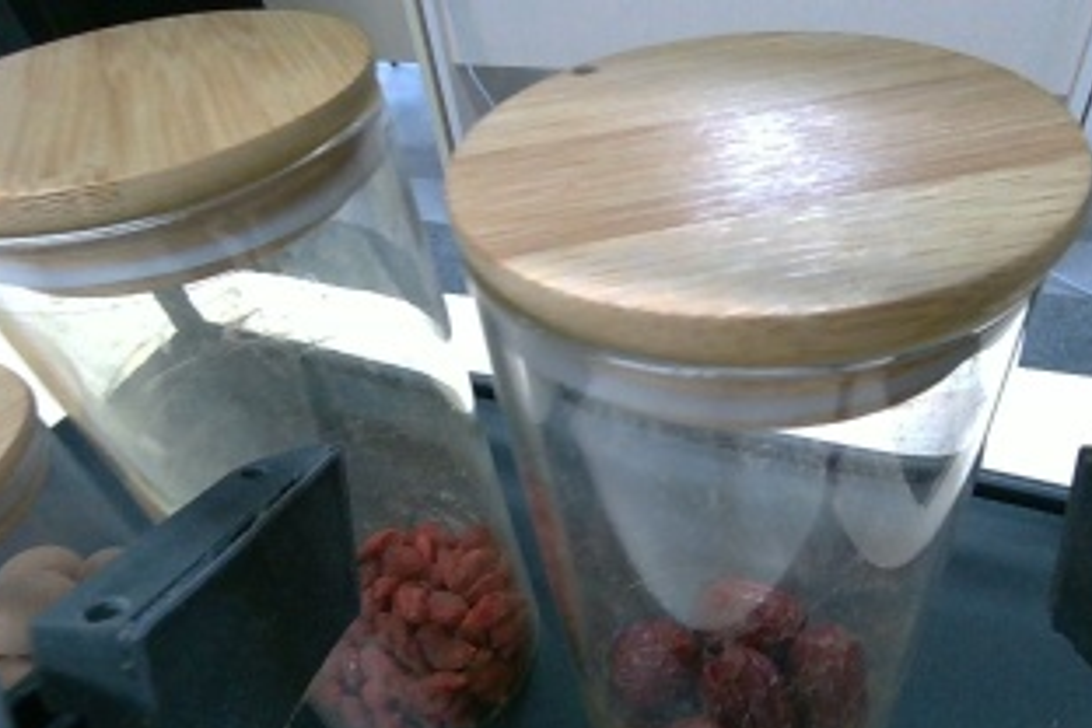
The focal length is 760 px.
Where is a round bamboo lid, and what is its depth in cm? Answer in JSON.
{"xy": [743, 201], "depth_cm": 7.6}
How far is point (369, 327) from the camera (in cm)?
12.2
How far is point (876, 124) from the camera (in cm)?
8.6
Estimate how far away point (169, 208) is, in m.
0.09
